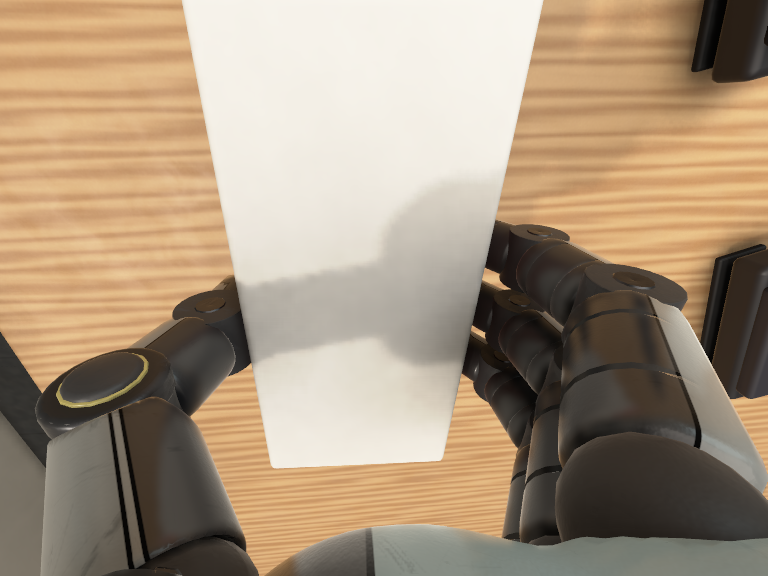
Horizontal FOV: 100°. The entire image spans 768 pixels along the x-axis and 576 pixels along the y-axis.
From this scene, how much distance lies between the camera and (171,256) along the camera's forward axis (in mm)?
324

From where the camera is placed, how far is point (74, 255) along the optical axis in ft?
1.040

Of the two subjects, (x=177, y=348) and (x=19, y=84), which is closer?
(x=177, y=348)

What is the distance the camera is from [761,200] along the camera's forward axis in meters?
0.337

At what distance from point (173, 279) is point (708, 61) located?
0.520 m

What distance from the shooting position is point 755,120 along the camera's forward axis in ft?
0.977

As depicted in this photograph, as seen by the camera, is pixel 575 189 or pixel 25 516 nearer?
pixel 575 189

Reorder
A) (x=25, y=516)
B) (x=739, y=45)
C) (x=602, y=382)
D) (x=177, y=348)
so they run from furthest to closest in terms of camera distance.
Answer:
(x=25, y=516), (x=739, y=45), (x=177, y=348), (x=602, y=382)

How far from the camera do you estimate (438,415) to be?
0.497ft

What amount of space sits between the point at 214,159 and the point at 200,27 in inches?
1.18

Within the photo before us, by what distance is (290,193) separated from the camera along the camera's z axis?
0.098 metres

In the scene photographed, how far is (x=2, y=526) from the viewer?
141.2 centimetres

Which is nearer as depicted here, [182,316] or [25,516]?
[182,316]

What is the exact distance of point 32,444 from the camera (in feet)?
4.987

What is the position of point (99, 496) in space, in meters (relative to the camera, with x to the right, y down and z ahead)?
(-0.053, 0.039, 0.061)

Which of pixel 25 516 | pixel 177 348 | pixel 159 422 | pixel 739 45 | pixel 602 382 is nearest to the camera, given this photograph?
pixel 602 382

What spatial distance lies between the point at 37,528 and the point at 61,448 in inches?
96.68

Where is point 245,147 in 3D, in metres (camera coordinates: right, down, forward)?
(-0.039, -0.039, 0.091)

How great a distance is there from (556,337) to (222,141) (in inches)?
4.83

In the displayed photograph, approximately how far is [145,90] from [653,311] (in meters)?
0.349

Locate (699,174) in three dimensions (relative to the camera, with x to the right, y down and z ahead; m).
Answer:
(0.310, -0.112, 0.319)

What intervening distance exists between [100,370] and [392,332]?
88 mm

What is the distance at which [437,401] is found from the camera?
14.7 centimetres
